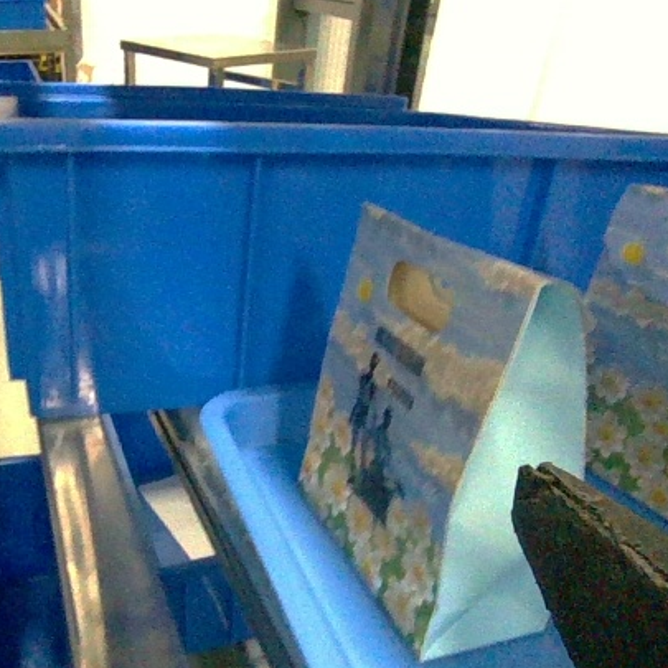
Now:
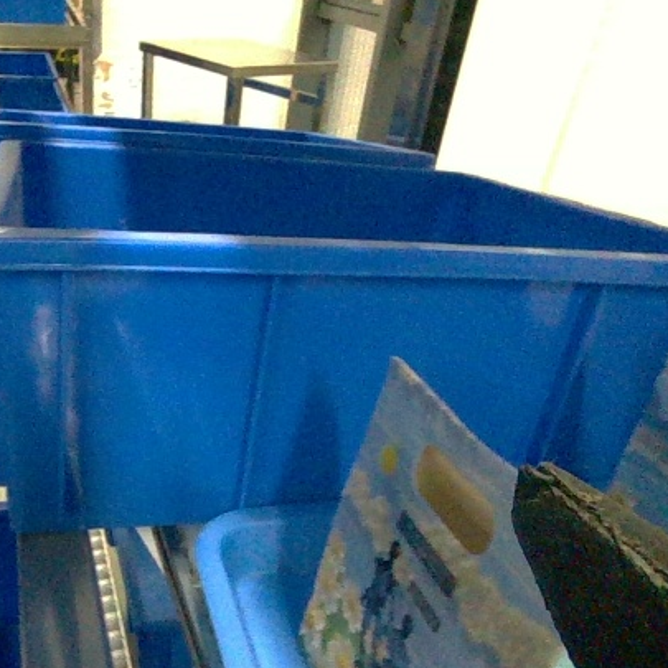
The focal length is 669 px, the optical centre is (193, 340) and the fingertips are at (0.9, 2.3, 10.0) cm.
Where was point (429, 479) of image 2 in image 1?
[399, 288]
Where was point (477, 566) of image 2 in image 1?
[440, 340]
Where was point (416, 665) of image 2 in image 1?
[397, 445]
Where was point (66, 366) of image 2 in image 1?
[75, 249]
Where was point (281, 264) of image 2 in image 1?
[260, 144]
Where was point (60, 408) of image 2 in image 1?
[71, 291]
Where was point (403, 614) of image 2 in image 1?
[383, 409]
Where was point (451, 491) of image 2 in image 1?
[416, 290]
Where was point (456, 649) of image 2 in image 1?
[427, 413]
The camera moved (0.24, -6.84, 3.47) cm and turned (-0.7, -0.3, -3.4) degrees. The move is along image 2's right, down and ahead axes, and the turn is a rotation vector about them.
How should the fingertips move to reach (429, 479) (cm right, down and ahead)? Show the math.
In image 1: (399, 288)
Lens distortion: small
Without the rotation = (399, 288) rotated by (0.7, 0.3, 3.4) degrees = (406, 292)
Disparity in y = 292 - 479 = -187 px
Pixels from centre = 292 - 340 = -48 px
Depth = (focal length · move down - pixels from centre · move ahead) / disparity = (669 · (-6.84) - (-48) · 3.47) / (-187) = (-4575.96 - (-166.56)) / (-187) = -4409.4 / (-187) = 23.6 cm
Right of the camera = (x - centre x) · depth / focal length = (429 - 193) · 23.6 / 669 = 8.3 cm
Down from the camera = (y - centre y) · depth / focal length = (479 - 340) · 23.6 / 669 = 4.9 cm
From the fingertips = (right, down, depth) - fingertips = (8.3, 4.9, 23.6) - (0.9, 2.3, 10.0) = (7.4, 2.6, 13.6) cm
Between the fingers? no
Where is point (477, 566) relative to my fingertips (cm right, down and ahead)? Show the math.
In image 1: (440, 340)
Lens distortion: small
Without the rotation = (440, 340) rotated by (0.7, 0.3, 3.4) degrees = (444, 347)
Disparity in y = 347 - 566 = -219 px
Pixels from centre = 347 - 340 = 7 px
Depth = (focal length · move down - pixels from centre · move ahead) / disparity = (669 · (-6.84) - 7 · 3.47) / (-219) = (-4575.96 - 24.29) / (-219) = -4600.25 / (-219) = 21.0 cm
Right of the camera = (x - centre x) · depth / focal length = (477 - 193) · 21.0 / 669 = 8.9 cm
Down from the camera = (y - centre y) · depth / focal length = (566 - 340) · 21.0 / 669 = 7.1 cm
From the fingertips = (right, down, depth) - fingertips = (8.9, 7.1, 21.0) - (0.9, 2.3, 10.0) = (8.0, 4.8, 11.0) cm
Between the fingers? no
